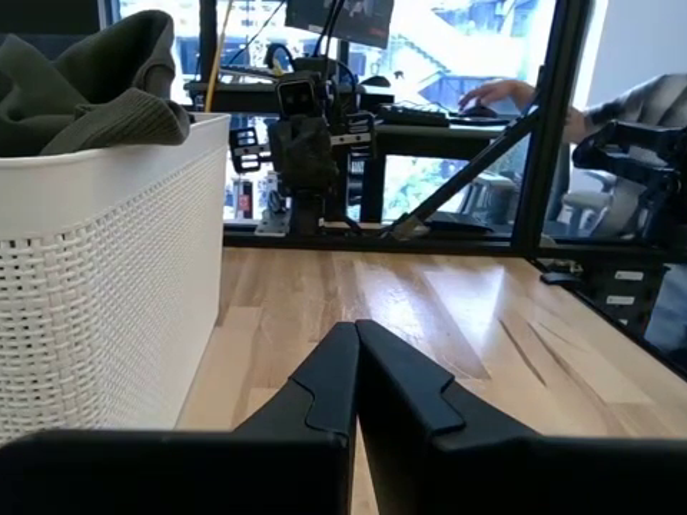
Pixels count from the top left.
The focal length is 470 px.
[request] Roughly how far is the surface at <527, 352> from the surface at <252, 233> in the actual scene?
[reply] About 471 mm.
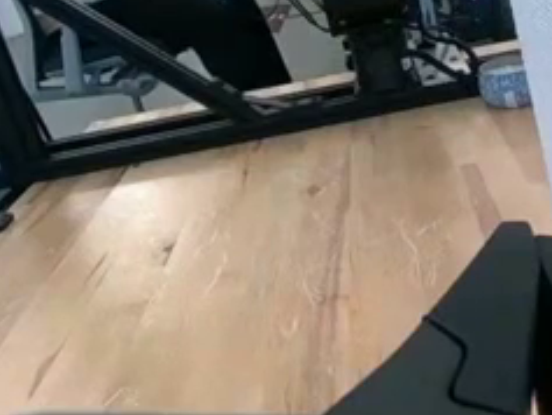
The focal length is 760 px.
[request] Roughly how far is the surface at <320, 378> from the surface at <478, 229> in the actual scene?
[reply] About 157 mm.
